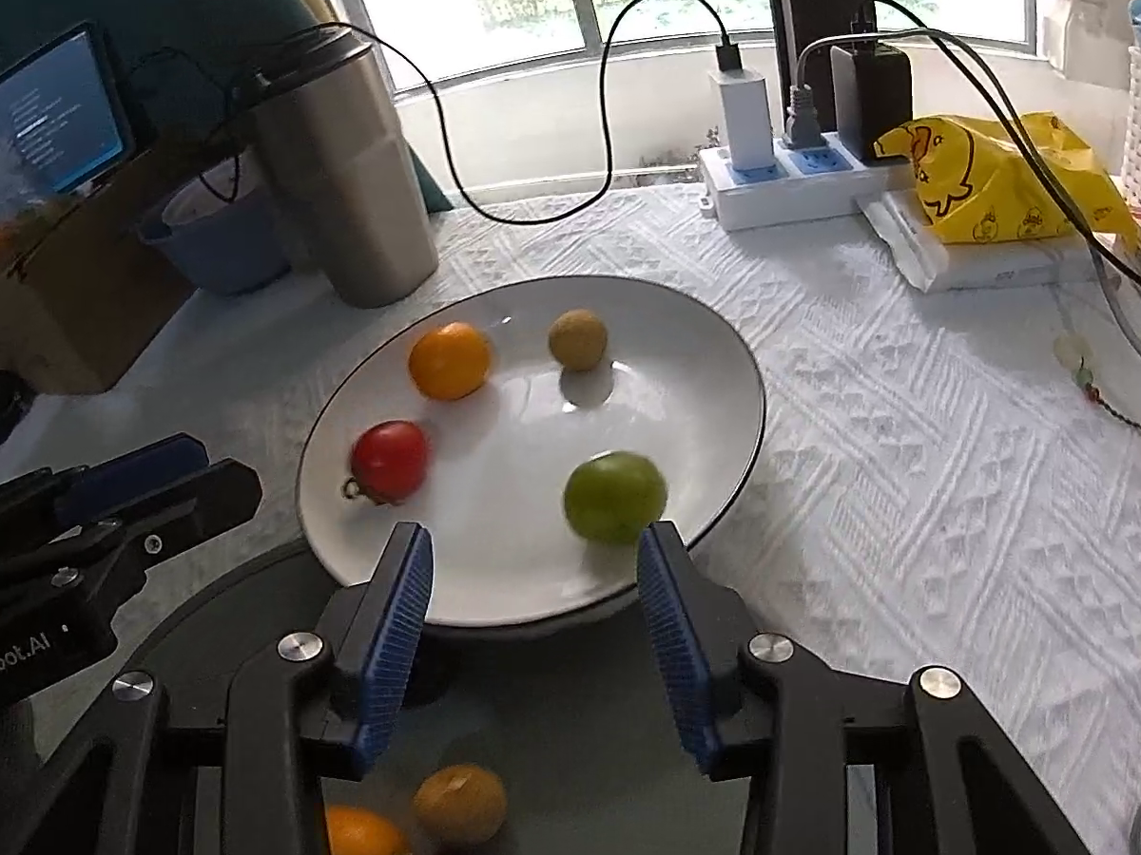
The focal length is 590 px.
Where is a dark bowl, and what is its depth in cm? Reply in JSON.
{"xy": [239, 598], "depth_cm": 21.3}
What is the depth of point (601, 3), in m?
1.546
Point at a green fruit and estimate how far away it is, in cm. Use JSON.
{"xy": [614, 496], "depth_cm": 17.5}
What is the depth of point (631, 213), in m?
0.362
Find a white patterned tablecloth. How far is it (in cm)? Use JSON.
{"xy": [923, 427], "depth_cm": 18.8}
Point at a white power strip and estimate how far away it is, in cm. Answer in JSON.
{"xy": [790, 180], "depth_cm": 29.5}
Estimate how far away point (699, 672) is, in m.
0.071
